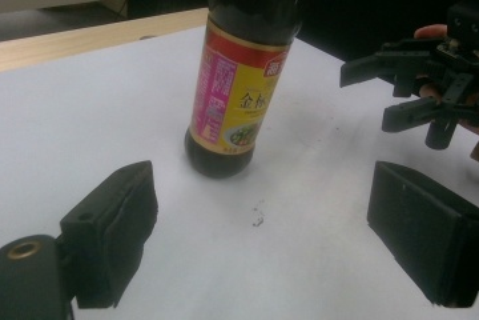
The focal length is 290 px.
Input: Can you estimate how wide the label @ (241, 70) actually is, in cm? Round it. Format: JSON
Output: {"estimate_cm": 5}
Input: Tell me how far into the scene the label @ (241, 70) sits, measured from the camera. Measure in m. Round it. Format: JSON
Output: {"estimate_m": 0.19}
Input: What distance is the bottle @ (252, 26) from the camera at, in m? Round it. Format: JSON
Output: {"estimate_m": 0.17}
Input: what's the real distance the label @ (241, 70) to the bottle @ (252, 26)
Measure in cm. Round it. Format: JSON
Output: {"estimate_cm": 3}
